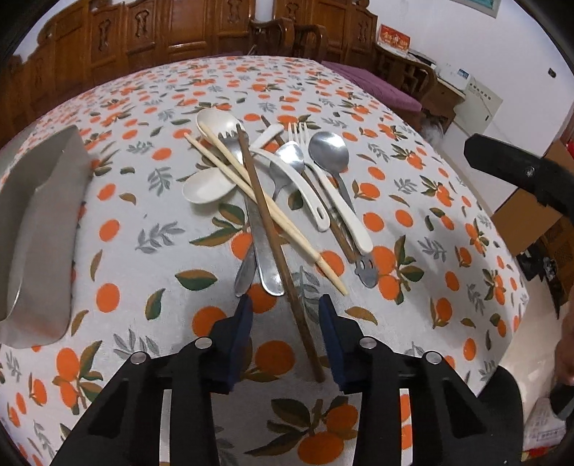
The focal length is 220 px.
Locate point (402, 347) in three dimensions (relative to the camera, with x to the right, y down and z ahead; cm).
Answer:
(7.9, 7.7, 12.4)

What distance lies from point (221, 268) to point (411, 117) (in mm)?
1188

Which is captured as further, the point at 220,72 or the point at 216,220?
the point at 220,72

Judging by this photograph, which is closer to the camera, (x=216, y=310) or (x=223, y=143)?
(x=216, y=310)

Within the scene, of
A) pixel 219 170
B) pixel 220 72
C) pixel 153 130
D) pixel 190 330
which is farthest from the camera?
pixel 220 72

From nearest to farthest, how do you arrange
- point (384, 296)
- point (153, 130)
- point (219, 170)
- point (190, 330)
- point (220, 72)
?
point (190, 330)
point (384, 296)
point (219, 170)
point (153, 130)
point (220, 72)

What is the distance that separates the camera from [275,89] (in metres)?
0.325

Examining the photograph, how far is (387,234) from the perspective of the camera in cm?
17.8

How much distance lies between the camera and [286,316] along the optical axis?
128mm

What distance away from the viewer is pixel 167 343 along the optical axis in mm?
105

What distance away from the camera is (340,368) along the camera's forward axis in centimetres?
6.7

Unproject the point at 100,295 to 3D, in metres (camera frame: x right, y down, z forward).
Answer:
(-0.128, 0.041, 0.109)

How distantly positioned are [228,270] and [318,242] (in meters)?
0.066

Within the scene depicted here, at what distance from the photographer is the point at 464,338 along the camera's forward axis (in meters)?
0.131

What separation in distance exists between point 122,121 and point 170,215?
222 millimetres

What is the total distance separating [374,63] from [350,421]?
167.0cm

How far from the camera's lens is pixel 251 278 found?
13.7 cm

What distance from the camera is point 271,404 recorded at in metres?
0.096

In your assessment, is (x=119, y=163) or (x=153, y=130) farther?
(x=153, y=130)

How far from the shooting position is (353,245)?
6.43 inches

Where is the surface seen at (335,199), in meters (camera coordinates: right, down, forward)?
(0.039, -0.028, 0.178)

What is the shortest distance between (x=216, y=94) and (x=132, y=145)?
160 millimetres

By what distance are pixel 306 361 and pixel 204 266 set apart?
0.087 metres
